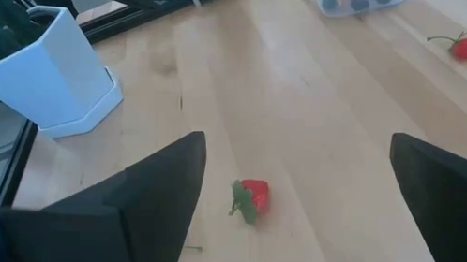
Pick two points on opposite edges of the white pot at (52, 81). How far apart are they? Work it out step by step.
True size ~ 13.6 cm
Opposite edges: (23, 48), (102, 117)
Size in the image = sqrt((102 - 23)**2 + (117 - 48)**2) = 105 px
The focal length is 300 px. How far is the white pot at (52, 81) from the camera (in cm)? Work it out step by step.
Distance from the camera = focal length * true size / size in the image = 300 * 13.6 / 105 = 38.9 cm
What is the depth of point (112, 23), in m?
0.626
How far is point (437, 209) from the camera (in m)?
0.082
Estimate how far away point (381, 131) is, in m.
0.316
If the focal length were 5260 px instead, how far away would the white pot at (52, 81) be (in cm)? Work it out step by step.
Distance from the camera = focal length * true size / size in the image = 5260 * 13.6 / 105 = 681.3 cm
